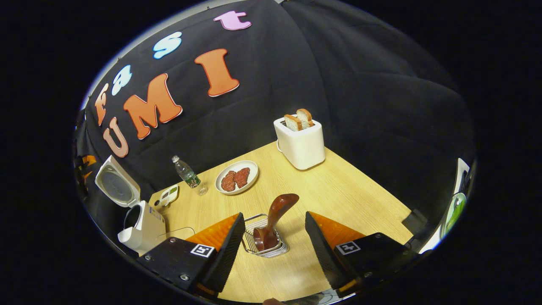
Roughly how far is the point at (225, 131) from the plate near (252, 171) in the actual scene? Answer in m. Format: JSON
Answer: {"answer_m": 0.292}
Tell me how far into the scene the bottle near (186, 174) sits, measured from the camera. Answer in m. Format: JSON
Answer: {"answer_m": 0.464}
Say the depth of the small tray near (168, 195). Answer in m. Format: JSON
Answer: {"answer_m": 0.571}
